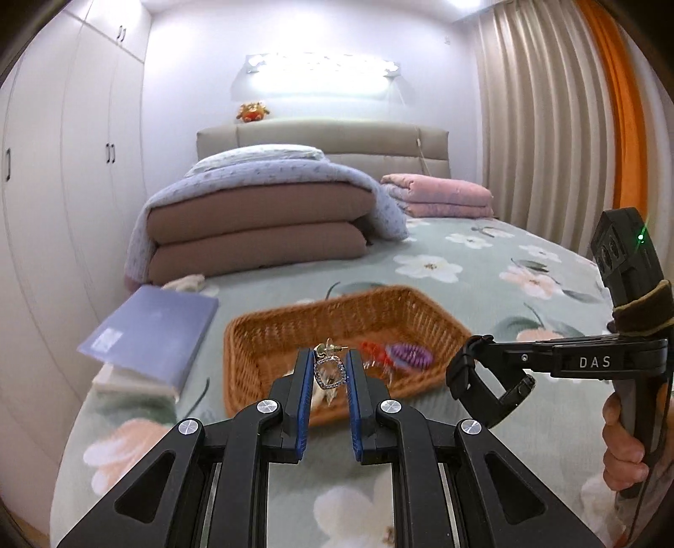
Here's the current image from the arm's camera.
**Give the 3D distance separating the square rhinestone earring at (x=331, y=372) and the surface at (x=206, y=149).**
approximately 70.9 inches

**When you look at this picture and think about how far things are from the camera, which would you say is nearer, the square rhinestone earring at (x=331, y=372) or the surface at (x=213, y=341)?**
the square rhinestone earring at (x=331, y=372)

**Estimate the distance from the camera to the wicker basket at (x=295, y=333).**
approximately 14.3 inches

**Is the surface at (x=252, y=215) out past 30 inches from the camera? (yes/no)**
no

**What's the depth of the surface at (x=484, y=202) in this frame?**
approximately 51.6 inches

**Estimate the true distance between the surface at (x=401, y=383) and the wicker basket at (x=295, y=333).**
approximately 7.0 inches

**Has the surface at (x=495, y=221) got more than 40 inches of space between it and the camera? (yes/no)**
yes

**Would you say the surface at (x=401, y=383) lies more than 20 inches from where the camera is? (yes/no)**
no

